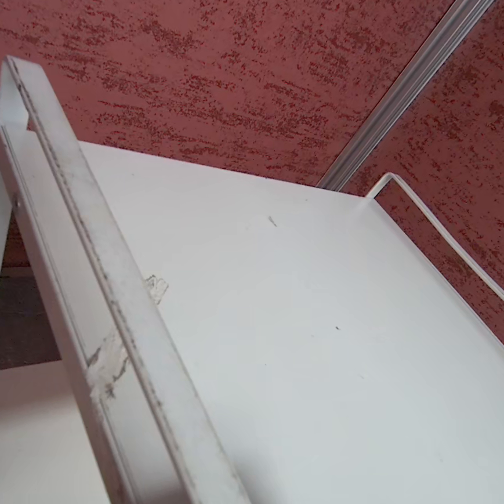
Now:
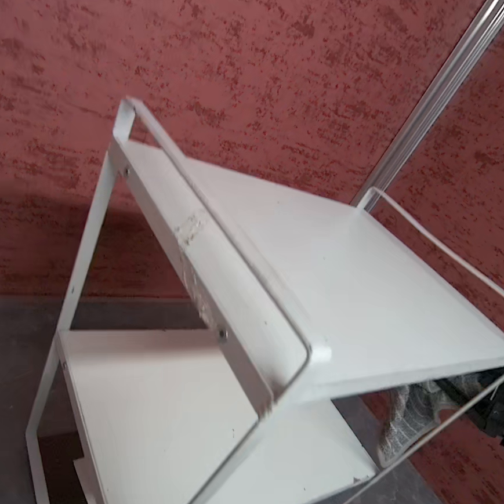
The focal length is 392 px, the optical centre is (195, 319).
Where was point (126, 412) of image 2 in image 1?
[41, 493]
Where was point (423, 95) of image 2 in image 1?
[438, 24]
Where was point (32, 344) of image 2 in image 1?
out of view
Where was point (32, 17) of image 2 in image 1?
out of view
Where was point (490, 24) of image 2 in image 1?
out of view
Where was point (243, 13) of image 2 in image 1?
out of view
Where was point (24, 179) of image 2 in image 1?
out of view
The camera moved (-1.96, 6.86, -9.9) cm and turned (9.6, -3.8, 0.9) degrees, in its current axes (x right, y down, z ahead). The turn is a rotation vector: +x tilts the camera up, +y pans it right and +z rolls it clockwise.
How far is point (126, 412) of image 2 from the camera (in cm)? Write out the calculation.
In image 1: (41, 493)
Lens distortion: small, but non-square pixels can throw off triangulation
Estimated depth ≈ 32.4 cm
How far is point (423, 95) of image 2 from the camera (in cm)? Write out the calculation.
In image 1: (438, 24)
Lens distortion: small, but non-square pixels can throw off triangulation
Estimated depth ≈ 74.6 cm
